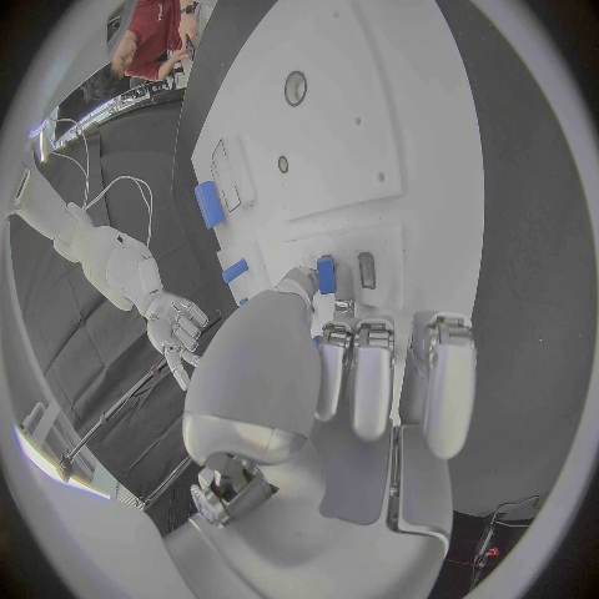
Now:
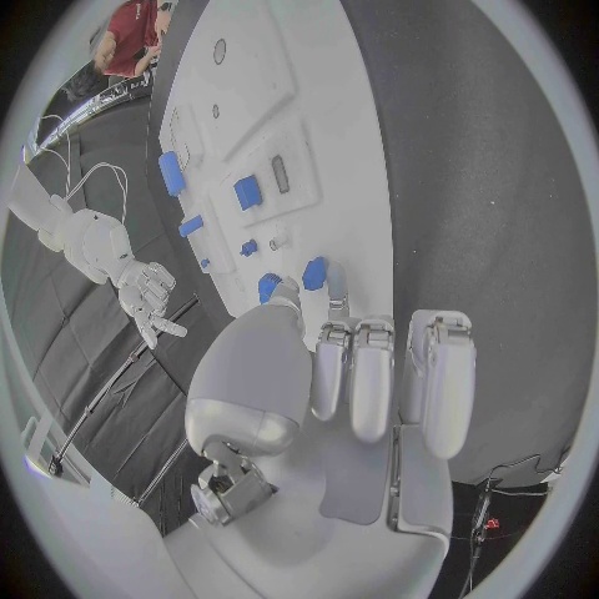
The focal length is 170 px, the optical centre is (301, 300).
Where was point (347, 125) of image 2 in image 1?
[449, 253]
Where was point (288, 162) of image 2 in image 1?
[380, 265]
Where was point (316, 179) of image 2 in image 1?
[403, 286]
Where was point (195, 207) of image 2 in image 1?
[238, 249]
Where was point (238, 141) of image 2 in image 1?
[314, 213]
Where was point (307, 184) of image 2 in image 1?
[396, 292]
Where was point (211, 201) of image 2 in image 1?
[259, 249]
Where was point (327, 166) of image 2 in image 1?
[418, 280]
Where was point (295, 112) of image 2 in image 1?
[395, 213]
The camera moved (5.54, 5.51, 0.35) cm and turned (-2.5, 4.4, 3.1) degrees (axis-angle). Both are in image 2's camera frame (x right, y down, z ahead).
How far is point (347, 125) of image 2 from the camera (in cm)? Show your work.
Match in image 1: (449, 253)
Lens distortion: too large to triangulate
Depth ≈ 8.2 cm
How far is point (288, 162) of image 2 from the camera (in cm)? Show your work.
Match in image 1: (380, 265)
Lens distortion: too large to triangulate
Depth ≈ 11.2 cm
